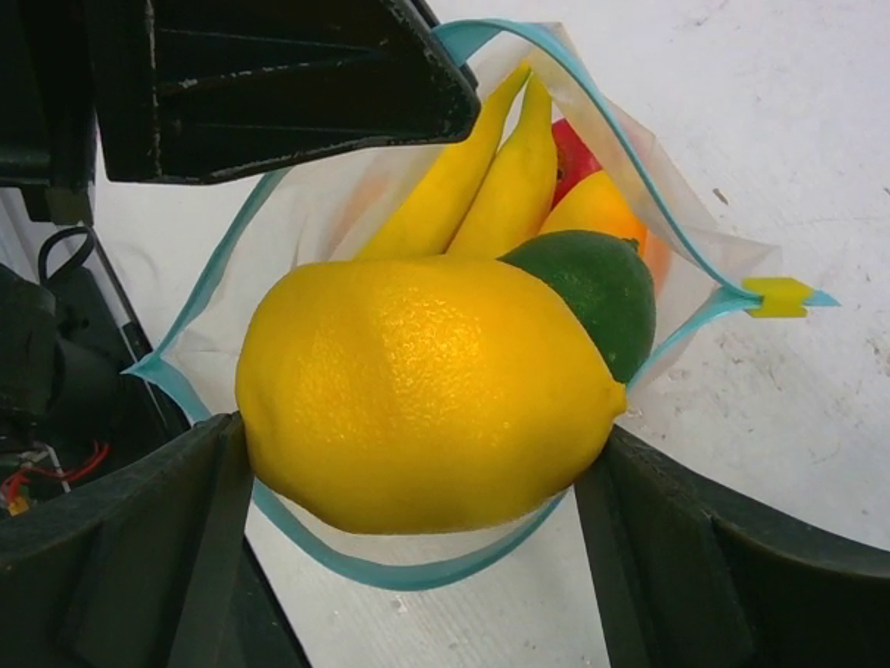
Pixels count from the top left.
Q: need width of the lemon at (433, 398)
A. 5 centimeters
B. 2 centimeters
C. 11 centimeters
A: A. 5 centimeters
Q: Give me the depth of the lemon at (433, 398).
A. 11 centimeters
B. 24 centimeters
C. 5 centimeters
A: A. 11 centimeters
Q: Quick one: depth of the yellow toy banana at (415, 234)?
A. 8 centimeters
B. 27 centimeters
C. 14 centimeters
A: B. 27 centimeters
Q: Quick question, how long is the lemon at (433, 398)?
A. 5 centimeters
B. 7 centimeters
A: B. 7 centimeters
